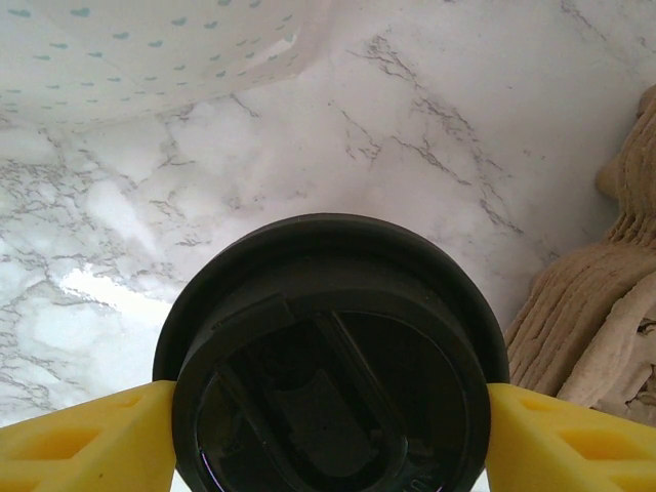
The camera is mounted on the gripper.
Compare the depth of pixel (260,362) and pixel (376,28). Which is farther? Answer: pixel (376,28)
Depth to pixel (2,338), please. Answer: 20.4cm
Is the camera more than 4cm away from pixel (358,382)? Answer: yep
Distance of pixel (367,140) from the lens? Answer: 20.1cm
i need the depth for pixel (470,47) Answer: 19.8cm
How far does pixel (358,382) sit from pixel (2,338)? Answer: 21.2cm
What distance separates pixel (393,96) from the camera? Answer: 19.9cm
